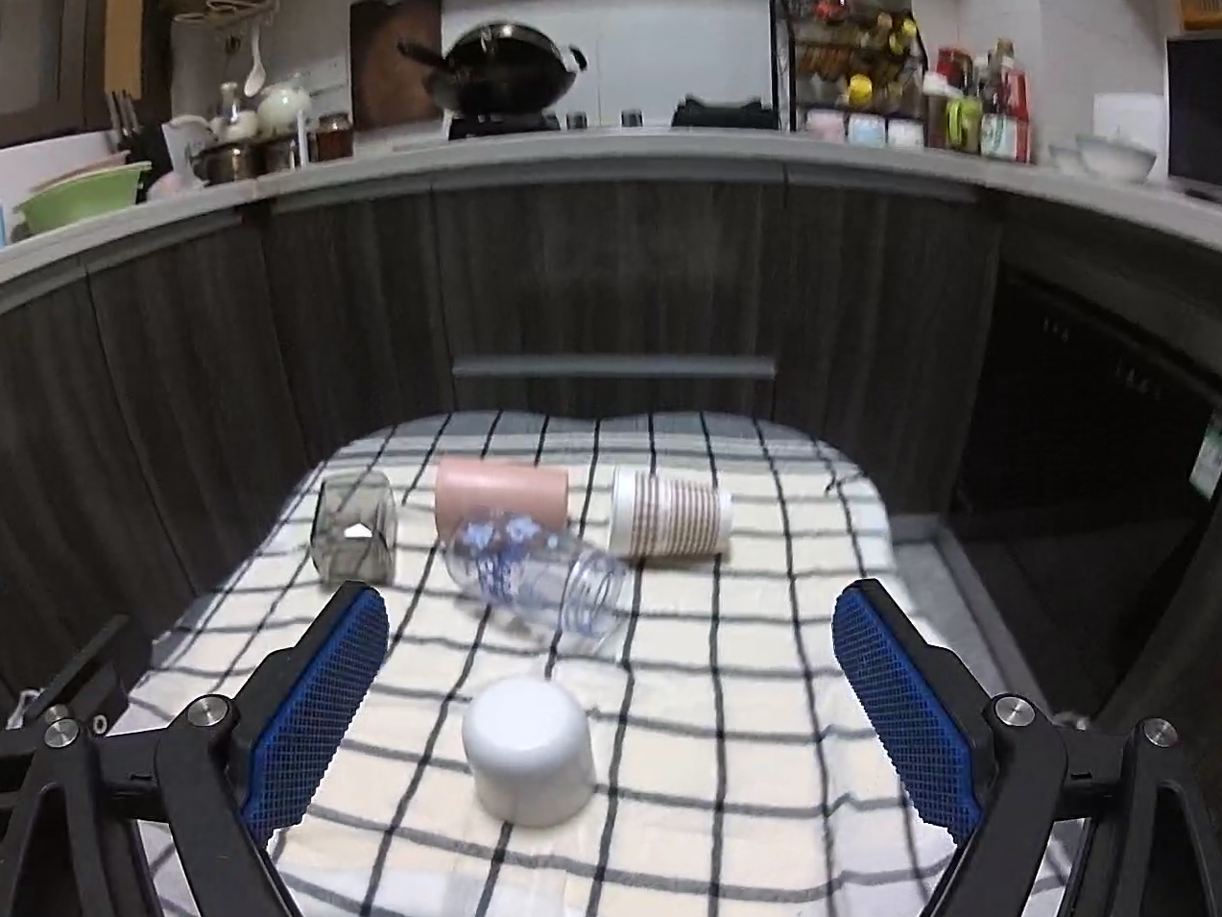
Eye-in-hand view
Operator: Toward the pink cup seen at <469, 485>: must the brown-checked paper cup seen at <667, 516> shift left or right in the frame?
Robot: left
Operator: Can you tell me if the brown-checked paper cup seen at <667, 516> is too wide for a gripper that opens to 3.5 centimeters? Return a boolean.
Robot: True
